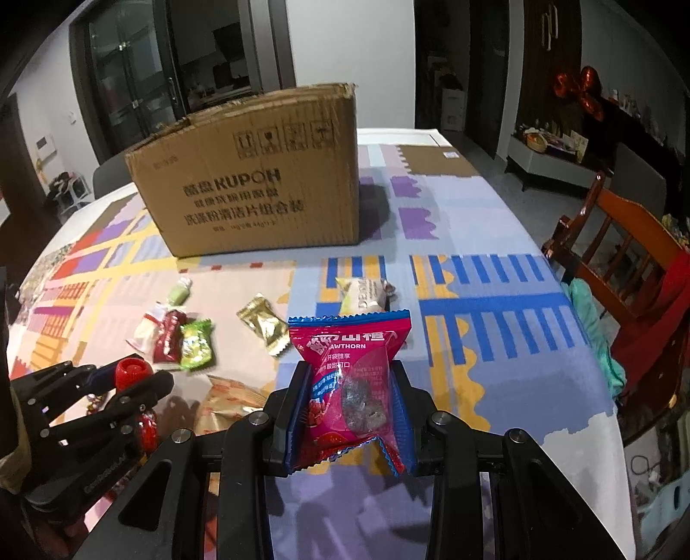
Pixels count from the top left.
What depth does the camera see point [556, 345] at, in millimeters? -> 178 millimeters.
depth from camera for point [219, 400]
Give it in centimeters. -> 13.9 centimeters.
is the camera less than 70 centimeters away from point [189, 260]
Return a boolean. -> True
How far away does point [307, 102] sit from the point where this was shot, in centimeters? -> 15.0 centimeters.
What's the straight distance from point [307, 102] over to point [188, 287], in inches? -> 8.6 inches.
